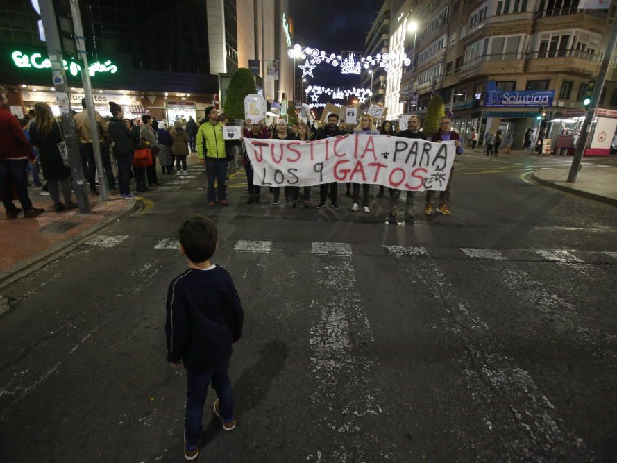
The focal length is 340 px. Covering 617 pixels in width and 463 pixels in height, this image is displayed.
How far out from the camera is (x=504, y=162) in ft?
66.4

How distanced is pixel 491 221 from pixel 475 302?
13.2 ft

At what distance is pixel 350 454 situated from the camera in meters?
2.05

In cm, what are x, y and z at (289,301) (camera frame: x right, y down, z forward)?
(-21, 79, 381)

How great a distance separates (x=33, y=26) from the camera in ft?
81.8

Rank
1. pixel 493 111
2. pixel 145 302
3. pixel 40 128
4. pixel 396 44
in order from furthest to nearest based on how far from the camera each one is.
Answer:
1. pixel 396 44
2. pixel 493 111
3. pixel 40 128
4. pixel 145 302

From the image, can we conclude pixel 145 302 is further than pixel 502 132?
No

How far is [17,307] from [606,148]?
3473cm

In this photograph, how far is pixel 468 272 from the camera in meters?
4.64

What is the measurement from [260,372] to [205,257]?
127 cm

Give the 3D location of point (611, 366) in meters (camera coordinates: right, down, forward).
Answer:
(2.52, 1.12, 2.80)

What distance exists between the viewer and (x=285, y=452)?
206cm

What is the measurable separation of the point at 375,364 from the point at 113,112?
8.48 meters

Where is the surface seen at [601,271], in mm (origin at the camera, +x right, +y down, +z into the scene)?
(4109, 566, 4736)

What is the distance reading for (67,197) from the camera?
23.4 ft

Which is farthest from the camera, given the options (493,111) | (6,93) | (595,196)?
(493,111)

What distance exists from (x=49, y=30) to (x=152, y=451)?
752 centimetres

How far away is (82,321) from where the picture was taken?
3.40 m

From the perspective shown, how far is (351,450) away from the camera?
2.07m

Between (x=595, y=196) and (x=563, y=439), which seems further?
(x=595, y=196)

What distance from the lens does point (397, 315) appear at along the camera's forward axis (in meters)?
3.56

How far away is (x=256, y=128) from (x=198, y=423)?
745cm

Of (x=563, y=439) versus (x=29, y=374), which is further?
(x=29, y=374)
